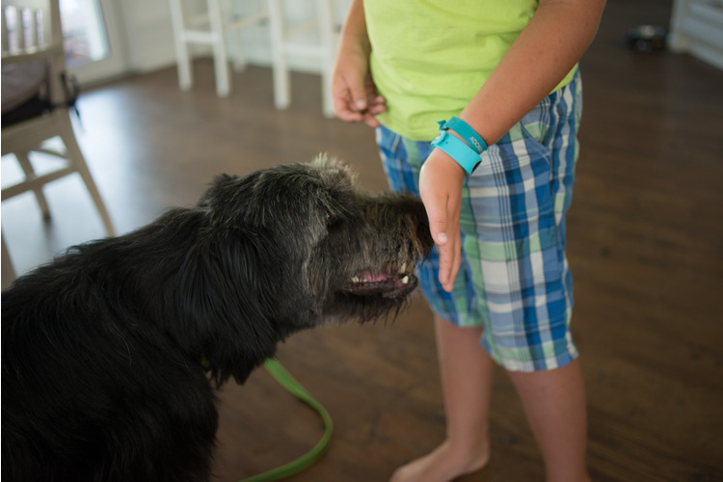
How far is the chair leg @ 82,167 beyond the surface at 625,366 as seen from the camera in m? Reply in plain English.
Just about 0.49m.
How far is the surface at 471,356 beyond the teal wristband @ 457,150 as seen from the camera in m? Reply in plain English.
Just about 0.34m.
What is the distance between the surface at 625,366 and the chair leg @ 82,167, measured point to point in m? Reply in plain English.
Close to 1.29m.
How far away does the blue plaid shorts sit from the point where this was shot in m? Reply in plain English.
Its depth is about 1.22m.
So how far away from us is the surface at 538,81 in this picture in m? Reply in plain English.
1.09m, roughly.
